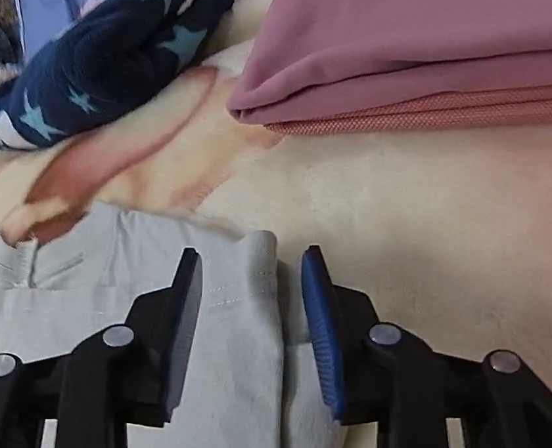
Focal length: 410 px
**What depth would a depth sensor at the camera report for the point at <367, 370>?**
Depth: 3.1 inches.

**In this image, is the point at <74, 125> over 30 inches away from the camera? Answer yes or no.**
No.

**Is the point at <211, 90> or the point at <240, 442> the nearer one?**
That's the point at <240, 442>.

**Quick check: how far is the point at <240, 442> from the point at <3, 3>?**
52.3 inches

